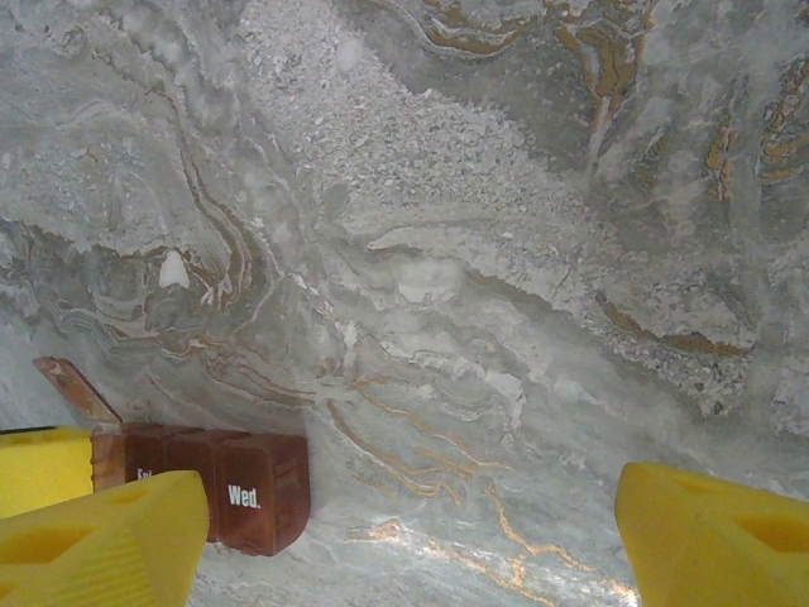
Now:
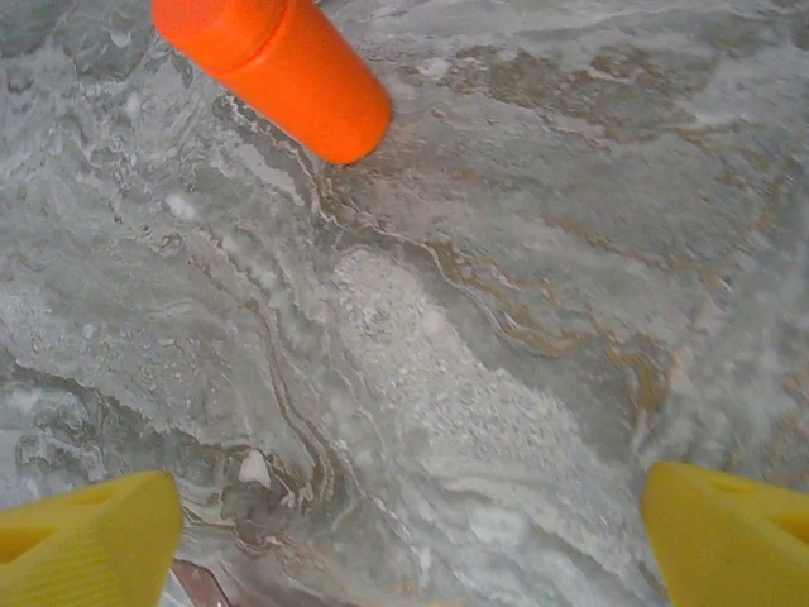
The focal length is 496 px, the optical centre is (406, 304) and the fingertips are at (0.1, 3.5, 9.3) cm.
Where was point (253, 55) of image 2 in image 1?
out of view
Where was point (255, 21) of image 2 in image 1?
out of view
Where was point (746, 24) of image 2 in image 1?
out of view
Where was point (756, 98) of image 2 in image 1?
out of view
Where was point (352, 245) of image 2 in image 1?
out of view
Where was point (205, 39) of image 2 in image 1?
out of view
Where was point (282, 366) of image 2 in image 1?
[193, 149]
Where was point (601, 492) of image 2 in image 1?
[550, 215]
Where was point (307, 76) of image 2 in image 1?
out of view
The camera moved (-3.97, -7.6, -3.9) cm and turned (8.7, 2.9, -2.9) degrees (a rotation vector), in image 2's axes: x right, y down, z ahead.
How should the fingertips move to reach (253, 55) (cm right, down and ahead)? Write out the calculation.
In image 1: out of view, so can't triangulate
Estimated depth ≈ 18.8 cm
Right of the camera ≈ -5.9 cm
Down from the camera ≈ -9.6 cm
From the fingertips = (right, down, depth) - fingertips = (-5.9, -9.6, 18.8) - (0.1, 3.5, 9.3) = (-6.0, -13.1, 9.5) cm
Would closing now pinch that exact spot? no
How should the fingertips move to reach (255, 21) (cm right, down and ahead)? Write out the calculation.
In image 1: out of view, so can't triangulate
Estimated depth ≈ 17.9 cm
Right of the camera ≈ -5.5 cm
Down from the camera ≈ -10.4 cm
From the fingertips = (right, down, depth) - fingertips = (-5.5, -10.4, 17.9) - (0.1, 3.5, 9.3) = (-5.6, -13.9, 8.6) cm
Would closing now pinch that exact spot? no
